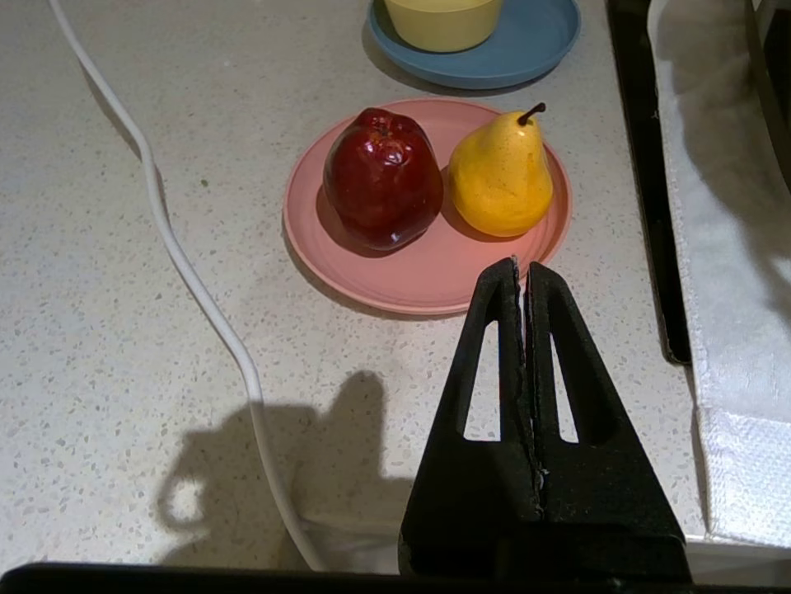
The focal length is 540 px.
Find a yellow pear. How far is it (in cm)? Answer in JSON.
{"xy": [499, 167], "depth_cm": 31.3}
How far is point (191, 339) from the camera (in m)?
0.312
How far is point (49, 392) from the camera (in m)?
0.294
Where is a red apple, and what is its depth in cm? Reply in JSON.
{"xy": [382, 182], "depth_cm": 29.0}
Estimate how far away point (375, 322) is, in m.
0.320
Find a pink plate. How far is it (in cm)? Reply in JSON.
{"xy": [415, 281], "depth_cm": 33.3}
